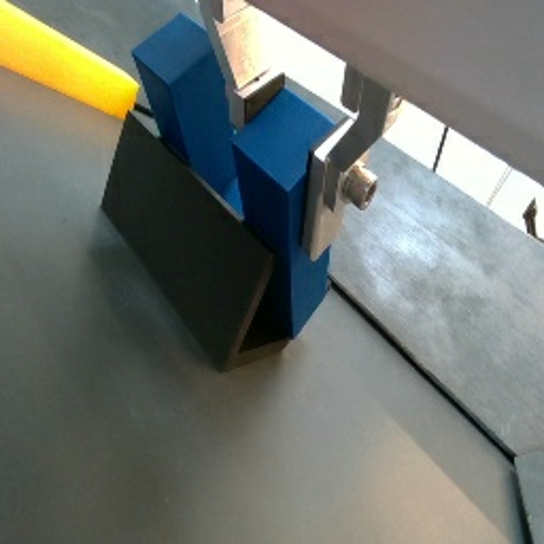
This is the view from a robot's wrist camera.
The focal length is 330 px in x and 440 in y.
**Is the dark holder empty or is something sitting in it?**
It's occupied, with a blue part sitting in it.

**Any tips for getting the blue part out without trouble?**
Grip it firmly by an upright prong and ease it out along the slot so it doesn't catch on the dark walls.

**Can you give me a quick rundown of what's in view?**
A metal-fingered gripper is at a blue part with two upright prongs, which sits in a dark angled holder on a grey surface. Something bright yellow pokes in at the upper left. There's a bright area in the background at the upper right.

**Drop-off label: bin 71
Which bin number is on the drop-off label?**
Bin 71

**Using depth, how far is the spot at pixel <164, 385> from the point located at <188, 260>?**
5.2 centimeters

